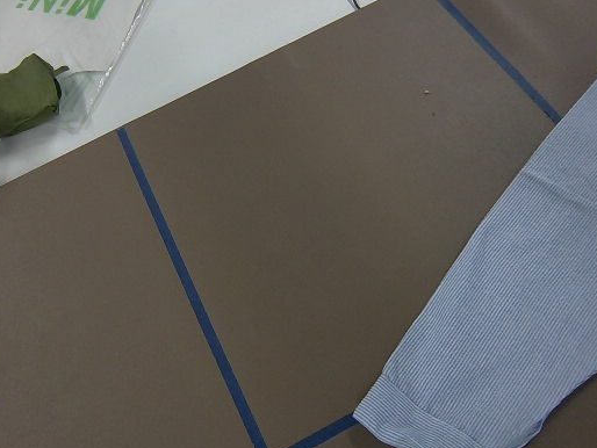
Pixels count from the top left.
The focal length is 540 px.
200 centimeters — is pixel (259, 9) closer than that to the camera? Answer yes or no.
Yes

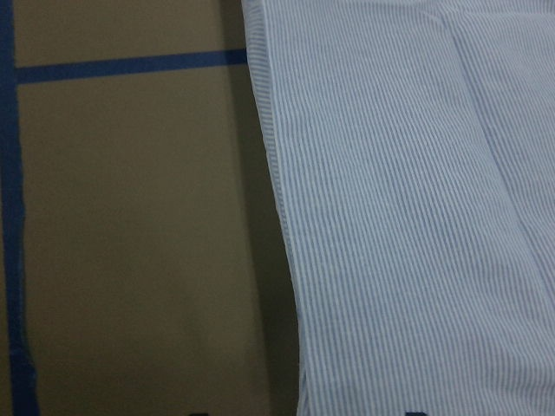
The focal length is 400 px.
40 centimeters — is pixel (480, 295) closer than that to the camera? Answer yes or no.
Yes

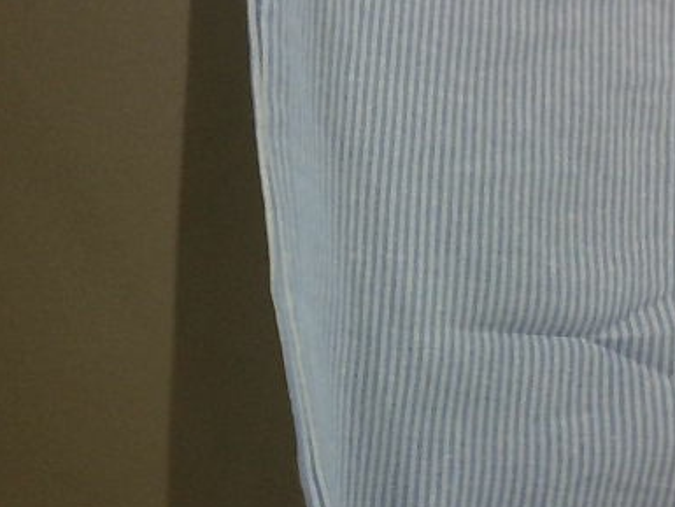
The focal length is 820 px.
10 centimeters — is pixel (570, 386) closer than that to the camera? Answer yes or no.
No

